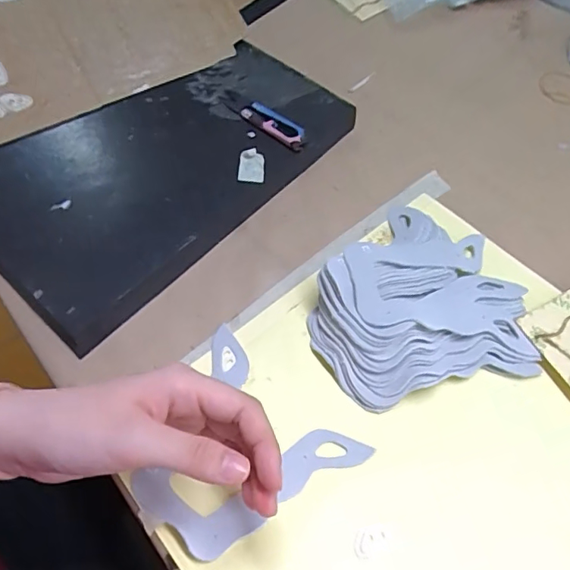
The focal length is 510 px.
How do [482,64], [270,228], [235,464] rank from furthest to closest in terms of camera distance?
1. [482,64]
2. [270,228]
3. [235,464]

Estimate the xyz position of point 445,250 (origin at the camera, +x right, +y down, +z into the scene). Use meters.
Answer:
(0.117, -0.025, 0.372)

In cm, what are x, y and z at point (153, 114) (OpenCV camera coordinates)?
(-11.2, -14.6, 43.4)

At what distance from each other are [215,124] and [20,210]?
169 millimetres

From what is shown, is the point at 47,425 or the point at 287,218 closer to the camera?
the point at 47,425

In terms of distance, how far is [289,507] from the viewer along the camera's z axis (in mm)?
299

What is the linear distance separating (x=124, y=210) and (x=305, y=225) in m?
0.14

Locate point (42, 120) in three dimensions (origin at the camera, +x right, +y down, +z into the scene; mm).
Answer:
(-202, -137, 422)

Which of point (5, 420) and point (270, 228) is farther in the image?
point (270, 228)

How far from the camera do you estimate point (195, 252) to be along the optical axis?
0.38 m

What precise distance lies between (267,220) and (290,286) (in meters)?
0.06

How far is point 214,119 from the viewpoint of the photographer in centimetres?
43.2

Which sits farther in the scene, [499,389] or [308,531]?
[499,389]

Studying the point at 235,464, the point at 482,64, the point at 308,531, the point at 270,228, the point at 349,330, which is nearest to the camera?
the point at 235,464

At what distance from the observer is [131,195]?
387 mm

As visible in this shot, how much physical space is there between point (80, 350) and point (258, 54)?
1.020 ft

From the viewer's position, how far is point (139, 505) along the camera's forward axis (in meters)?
0.30

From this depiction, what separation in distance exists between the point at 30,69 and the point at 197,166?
0.563 ft

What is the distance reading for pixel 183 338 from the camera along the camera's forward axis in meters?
0.36

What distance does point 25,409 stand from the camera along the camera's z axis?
245 millimetres

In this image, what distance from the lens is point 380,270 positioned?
1.158 ft

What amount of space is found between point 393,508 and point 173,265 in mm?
218

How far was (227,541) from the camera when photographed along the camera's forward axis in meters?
0.29
